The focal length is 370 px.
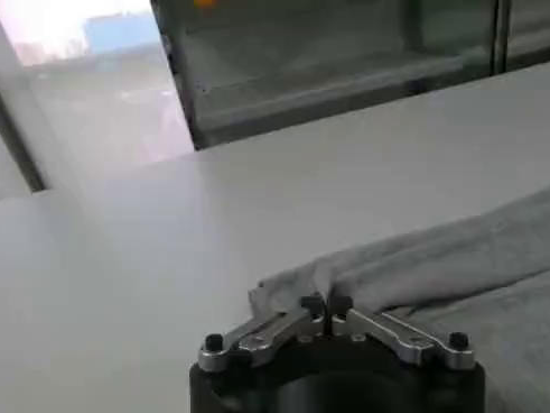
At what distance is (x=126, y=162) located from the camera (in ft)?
5.462

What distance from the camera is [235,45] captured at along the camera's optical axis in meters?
1.365

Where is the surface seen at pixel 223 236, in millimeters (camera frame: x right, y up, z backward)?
(-45, -26, -329)

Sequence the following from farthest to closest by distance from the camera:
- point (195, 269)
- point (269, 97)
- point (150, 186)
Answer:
point (269, 97), point (150, 186), point (195, 269)

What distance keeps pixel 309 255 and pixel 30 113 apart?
164.6 cm

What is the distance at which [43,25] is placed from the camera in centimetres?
141.6

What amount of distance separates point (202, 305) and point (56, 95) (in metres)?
1.583

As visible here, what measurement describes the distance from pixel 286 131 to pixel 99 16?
123.6cm

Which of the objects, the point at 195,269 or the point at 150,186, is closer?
the point at 195,269

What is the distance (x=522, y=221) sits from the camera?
0.844 feet

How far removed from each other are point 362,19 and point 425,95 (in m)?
0.973

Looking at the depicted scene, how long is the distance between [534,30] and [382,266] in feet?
5.658

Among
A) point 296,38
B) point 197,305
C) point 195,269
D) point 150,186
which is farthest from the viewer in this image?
point 296,38

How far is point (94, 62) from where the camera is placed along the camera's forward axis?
1487 mm

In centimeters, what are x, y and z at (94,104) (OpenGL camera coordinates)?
(-72.6, 41.0, -155.2)

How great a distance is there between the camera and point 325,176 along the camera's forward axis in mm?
400

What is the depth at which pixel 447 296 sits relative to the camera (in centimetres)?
22.0

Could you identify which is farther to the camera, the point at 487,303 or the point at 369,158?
the point at 369,158

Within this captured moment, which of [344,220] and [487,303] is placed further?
[344,220]

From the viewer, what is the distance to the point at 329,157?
44.7cm

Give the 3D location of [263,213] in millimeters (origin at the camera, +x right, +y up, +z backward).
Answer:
(-10, -7, -353)

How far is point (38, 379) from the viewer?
0.224 meters

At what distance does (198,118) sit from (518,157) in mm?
889
